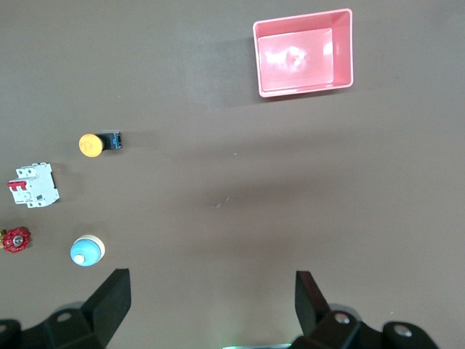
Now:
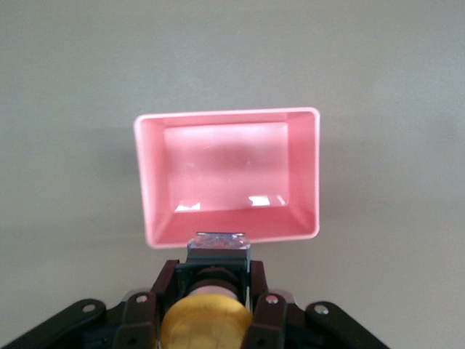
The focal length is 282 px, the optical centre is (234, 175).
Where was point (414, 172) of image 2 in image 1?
[416, 54]
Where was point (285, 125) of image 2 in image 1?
[331, 29]
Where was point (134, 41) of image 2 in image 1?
out of view
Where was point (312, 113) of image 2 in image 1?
[347, 11]
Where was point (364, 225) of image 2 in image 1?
[382, 93]
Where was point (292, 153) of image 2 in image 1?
[335, 45]
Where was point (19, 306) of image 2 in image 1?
[177, 154]
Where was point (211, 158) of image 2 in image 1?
[285, 54]
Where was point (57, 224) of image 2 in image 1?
[196, 102]
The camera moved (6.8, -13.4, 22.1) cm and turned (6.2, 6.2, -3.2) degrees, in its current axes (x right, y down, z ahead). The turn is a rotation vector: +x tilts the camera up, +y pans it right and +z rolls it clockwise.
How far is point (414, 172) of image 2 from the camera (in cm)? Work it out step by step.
In image 1: (416, 54)
Lens distortion: small
Without the rotation = (416, 54) rotated by (-6.2, -6.2, 3.2) degrees = (375, 103)
Shift in y = 103 - 172 = -69 px
Pixels from centre = 103 - 175 = -72 px
Depth = (focal length × move down - pixels from centre × move ahead) / shift = (282 × (-13.4) - (-72) × 22.1) / (-69) = (-3778.8 - (-1591.2)) / (-69) = -2187.6 / (-69) = 31.7 cm
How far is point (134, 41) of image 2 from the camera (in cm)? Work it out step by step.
In image 1: out of view, so can't triangulate
Estimated depth ≈ 27.0 cm
